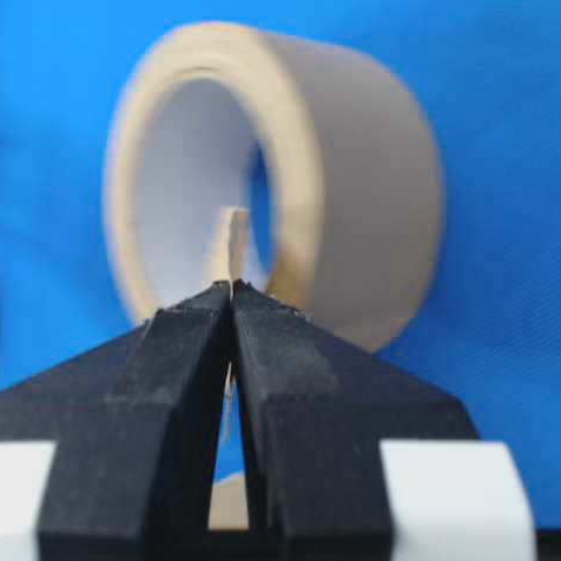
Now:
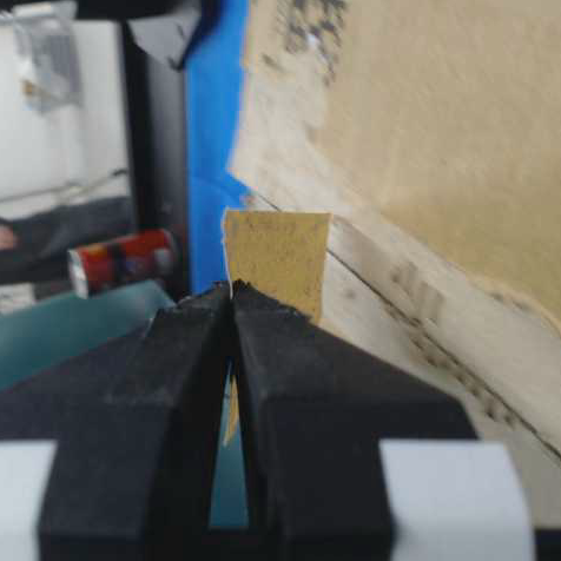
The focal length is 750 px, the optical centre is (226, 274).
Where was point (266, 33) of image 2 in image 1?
out of view
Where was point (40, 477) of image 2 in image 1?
on the gripper
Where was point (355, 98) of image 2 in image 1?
out of view
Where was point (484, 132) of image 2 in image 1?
out of view
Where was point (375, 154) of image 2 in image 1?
out of view
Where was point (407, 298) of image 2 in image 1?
out of view
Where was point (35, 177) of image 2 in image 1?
out of view
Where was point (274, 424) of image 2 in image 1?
on the gripper
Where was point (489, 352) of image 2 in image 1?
out of view
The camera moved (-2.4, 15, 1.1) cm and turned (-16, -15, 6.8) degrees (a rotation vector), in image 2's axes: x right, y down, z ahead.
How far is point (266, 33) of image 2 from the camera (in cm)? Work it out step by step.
Same point in image 1: out of view, so can't triangulate
Estimated depth ≈ 23.5 cm
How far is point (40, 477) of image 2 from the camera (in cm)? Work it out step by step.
Same point in image 1: it moves with the camera, so can't triangulate
Estimated depth ≈ 6.4 cm
